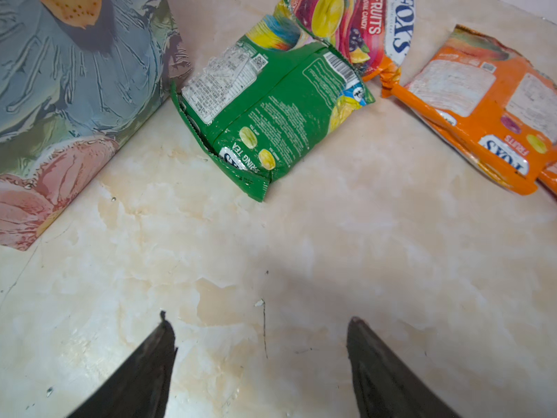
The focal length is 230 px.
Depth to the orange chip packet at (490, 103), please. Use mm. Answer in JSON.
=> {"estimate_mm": 203}
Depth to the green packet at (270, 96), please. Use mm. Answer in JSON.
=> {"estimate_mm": 196}
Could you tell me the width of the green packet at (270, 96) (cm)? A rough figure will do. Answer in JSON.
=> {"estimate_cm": 14}
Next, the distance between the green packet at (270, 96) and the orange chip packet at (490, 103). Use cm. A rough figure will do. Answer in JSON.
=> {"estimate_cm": 19}
